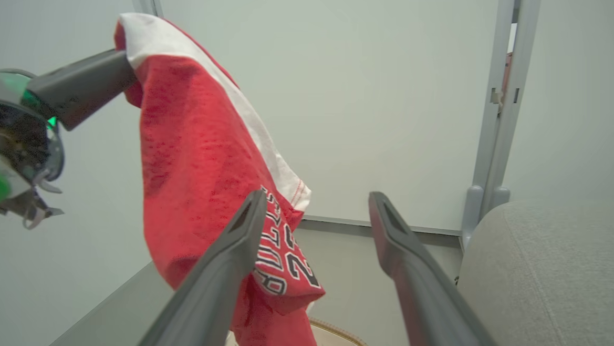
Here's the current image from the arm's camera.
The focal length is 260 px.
1. For this image, is the camera closer to the spot at (235,232) or not, when compared with the spot at (585,56)?
(A) Yes (B) No
A
2. Tell me how far into the scene the spot at (409,14) sits, measured from the camera.
(A) 0.62 m (B) 0.97 m
A
3. The spot at (132,175) — depth?
(A) 0.37 m (B) 0.74 m
B
4. What is the distance between the spot at (409,14) and the spot at (235,232), measured point to point?
(A) 0.51 m (B) 0.73 m
B
5. What's the z-distance of the spot at (279,42) from the camera?
(A) 0.75 m (B) 0.44 m
A
6. what is distance between the spot at (279,42) and the spot at (132,175)
(A) 0.33 m (B) 0.19 m (C) 1.00 m (D) 0.58 m
D
